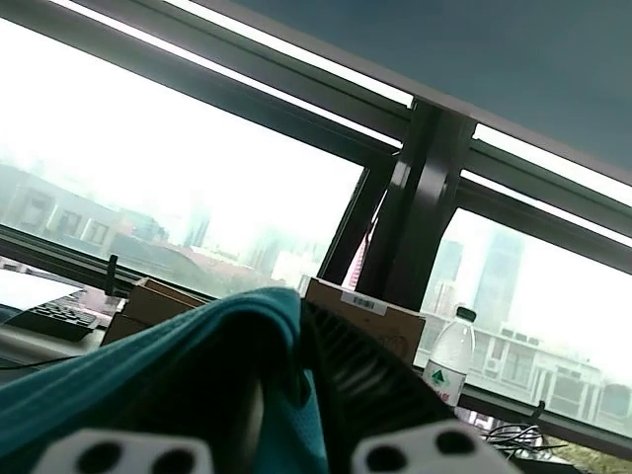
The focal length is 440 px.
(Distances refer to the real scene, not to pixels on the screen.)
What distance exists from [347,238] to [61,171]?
67.1 cm

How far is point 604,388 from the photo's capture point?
3.817ft

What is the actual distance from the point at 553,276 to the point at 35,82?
1324 mm

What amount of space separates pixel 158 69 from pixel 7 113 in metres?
0.364

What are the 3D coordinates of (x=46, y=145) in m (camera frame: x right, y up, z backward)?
(-0.644, 0.209, -1.017)

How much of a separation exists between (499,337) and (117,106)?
1075 millimetres

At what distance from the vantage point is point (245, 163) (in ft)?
3.511

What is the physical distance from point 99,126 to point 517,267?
3.487 ft

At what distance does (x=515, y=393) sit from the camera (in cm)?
112.7

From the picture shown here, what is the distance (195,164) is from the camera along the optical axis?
1059 millimetres

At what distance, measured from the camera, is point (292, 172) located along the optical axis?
42.49 inches

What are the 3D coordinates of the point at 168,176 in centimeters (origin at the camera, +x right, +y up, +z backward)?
(-38.1, 14.4, -105.2)

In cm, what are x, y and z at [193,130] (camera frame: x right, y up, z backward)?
(-32.3, 25.2, -105.4)

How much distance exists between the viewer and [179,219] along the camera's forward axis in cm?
105.5

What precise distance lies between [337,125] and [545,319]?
28.31 inches

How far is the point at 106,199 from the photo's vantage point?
103.4 cm

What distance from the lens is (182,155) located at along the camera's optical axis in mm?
1055

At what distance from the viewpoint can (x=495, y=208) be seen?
1.079 m
